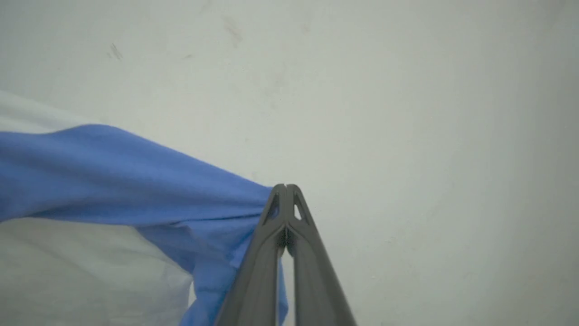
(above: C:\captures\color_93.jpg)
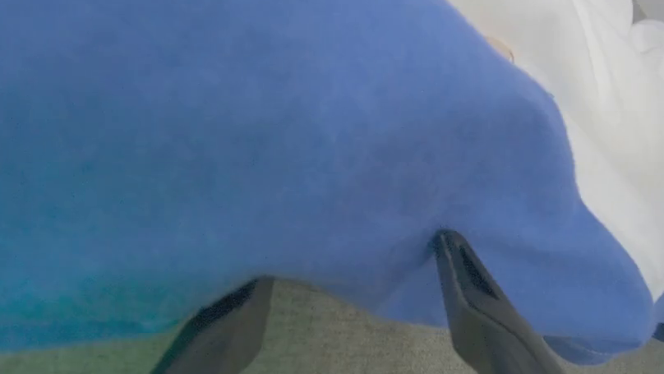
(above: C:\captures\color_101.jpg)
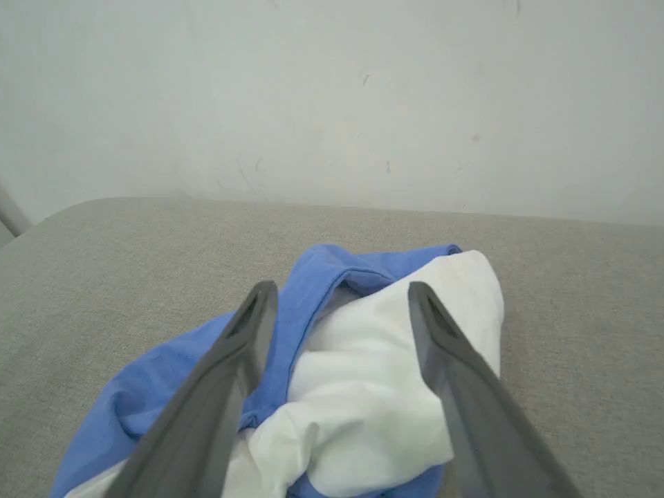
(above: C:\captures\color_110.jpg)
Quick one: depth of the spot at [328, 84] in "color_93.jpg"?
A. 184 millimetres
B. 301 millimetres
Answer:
B. 301 millimetres
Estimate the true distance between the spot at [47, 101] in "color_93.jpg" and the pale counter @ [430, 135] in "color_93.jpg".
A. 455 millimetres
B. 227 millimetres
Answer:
A. 455 millimetres
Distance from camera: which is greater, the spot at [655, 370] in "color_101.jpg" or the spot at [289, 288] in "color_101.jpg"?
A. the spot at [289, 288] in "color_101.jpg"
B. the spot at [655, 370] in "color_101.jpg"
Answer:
B. the spot at [655, 370] in "color_101.jpg"
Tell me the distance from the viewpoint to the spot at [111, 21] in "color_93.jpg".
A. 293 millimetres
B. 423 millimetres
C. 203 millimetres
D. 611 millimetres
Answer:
C. 203 millimetres
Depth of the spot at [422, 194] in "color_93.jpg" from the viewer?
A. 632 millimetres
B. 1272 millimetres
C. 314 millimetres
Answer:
C. 314 millimetres
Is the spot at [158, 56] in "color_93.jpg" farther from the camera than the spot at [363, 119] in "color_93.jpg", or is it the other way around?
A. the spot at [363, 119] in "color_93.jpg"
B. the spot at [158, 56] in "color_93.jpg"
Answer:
A. the spot at [363, 119] in "color_93.jpg"
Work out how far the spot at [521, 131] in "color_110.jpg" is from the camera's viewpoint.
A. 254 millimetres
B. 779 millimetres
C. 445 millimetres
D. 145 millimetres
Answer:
C. 445 millimetres
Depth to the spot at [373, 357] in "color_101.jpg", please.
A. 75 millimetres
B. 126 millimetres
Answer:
B. 126 millimetres
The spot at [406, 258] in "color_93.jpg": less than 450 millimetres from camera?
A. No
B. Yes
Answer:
B. Yes
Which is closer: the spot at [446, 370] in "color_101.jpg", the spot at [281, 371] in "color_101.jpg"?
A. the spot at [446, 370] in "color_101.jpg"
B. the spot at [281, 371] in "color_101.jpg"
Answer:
B. the spot at [281, 371] in "color_101.jpg"
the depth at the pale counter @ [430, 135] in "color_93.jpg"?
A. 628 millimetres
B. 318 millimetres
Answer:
B. 318 millimetres
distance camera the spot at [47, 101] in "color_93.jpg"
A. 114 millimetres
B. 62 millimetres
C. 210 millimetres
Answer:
C. 210 millimetres
